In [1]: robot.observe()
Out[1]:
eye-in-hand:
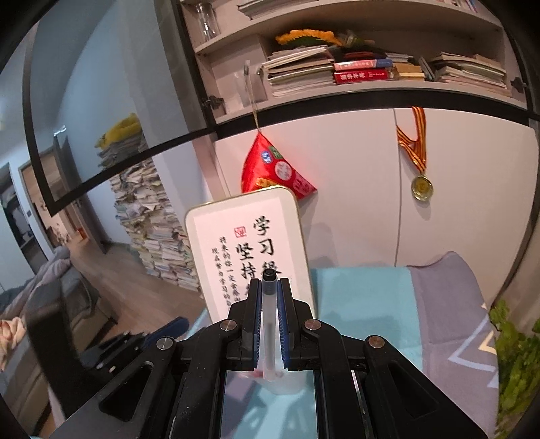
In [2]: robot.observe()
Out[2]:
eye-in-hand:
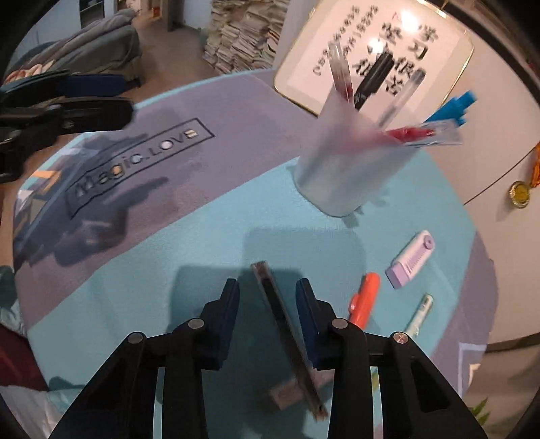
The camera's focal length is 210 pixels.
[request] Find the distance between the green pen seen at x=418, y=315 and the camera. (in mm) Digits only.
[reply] 147
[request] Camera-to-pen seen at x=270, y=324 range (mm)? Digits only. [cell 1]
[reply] 118
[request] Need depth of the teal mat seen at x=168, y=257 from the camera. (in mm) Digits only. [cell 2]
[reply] 134
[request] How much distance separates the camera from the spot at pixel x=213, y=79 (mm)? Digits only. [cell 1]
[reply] 544
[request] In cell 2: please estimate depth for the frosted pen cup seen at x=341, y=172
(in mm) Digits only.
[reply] 130
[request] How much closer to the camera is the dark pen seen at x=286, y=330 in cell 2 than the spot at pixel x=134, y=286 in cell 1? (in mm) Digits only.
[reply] 1376
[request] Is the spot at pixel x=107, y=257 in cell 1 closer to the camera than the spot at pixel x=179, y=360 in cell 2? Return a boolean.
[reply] false
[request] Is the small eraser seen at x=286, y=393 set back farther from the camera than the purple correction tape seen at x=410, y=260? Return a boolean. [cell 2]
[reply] false
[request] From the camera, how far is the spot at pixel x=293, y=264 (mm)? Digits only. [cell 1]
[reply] 316
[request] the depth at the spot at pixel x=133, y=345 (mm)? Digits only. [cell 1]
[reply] 141
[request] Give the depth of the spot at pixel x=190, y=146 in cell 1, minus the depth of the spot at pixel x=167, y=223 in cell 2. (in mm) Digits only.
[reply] 411
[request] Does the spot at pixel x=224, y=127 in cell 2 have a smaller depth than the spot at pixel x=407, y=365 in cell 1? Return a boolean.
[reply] false
